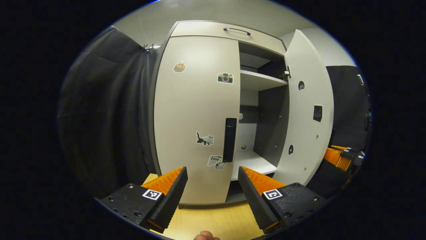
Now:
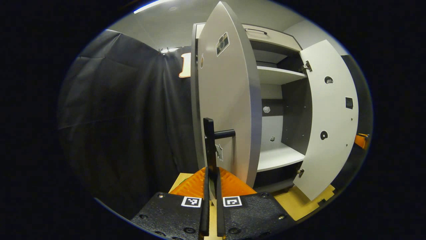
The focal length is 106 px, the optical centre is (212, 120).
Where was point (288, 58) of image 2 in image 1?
[271, 62]
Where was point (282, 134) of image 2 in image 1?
[254, 143]
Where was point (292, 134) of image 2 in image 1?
[264, 144]
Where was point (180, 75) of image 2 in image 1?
hidden
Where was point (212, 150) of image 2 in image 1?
moved
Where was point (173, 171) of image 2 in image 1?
[144, 171]
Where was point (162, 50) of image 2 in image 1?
[146, 46]
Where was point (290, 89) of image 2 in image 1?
[267, 96]
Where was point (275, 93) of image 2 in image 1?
[251, 100]
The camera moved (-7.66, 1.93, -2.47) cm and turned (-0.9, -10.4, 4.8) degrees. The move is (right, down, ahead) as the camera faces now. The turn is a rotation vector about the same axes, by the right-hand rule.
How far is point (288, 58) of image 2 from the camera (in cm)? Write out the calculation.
Same point in image 1: (271, 62)
Lens distortion: too large to triangulate
Estimated depth ≈ 38.4 cm
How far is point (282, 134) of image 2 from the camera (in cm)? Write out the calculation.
Same point in image 1: (254, 143)
Lens distortion: too large to triangulate
Estimated depth ≈ 58.1 cm
